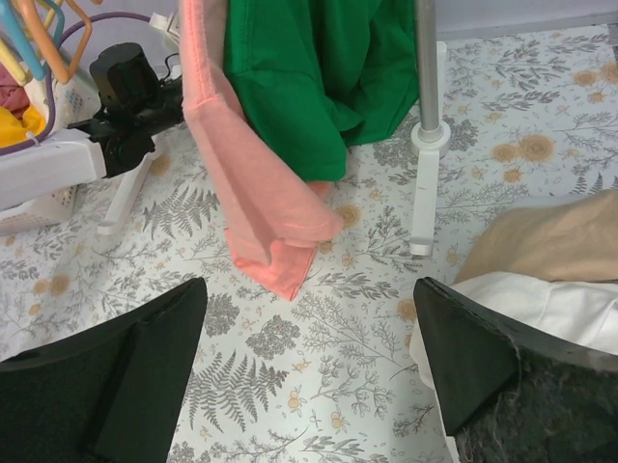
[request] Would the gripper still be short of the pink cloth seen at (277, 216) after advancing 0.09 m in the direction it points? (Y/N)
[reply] Y
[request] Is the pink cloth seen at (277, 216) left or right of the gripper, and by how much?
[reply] Left: 3.4 cm
